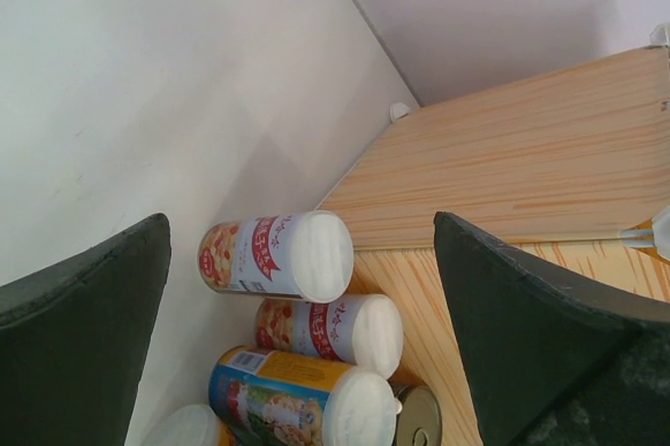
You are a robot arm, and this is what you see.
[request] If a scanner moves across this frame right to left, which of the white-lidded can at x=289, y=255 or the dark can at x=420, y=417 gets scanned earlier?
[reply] the dark can
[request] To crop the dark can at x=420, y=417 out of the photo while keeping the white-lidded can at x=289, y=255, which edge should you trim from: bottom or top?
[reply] bottom
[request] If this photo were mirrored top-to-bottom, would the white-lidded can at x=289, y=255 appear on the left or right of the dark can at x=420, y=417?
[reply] left
